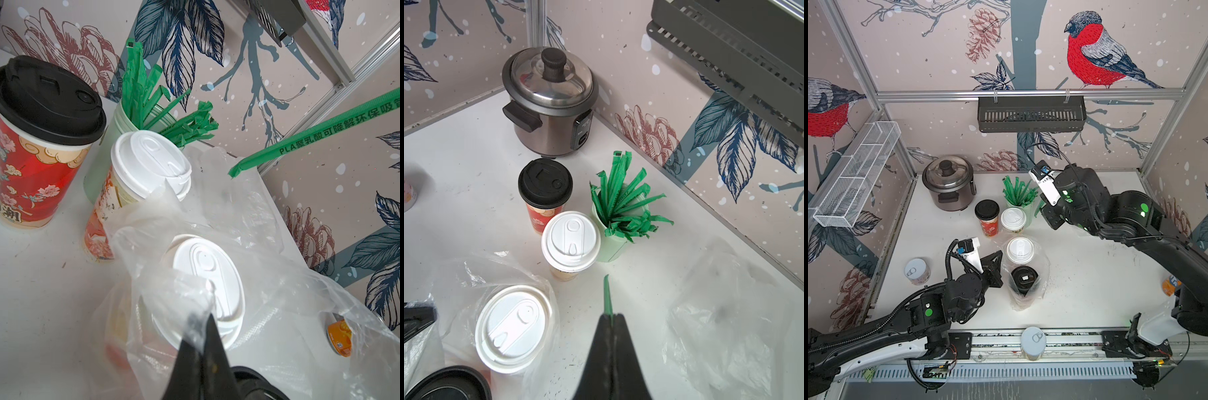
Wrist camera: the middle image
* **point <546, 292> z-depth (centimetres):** 30
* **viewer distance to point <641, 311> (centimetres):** 49
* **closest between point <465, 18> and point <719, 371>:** point <719, 371>
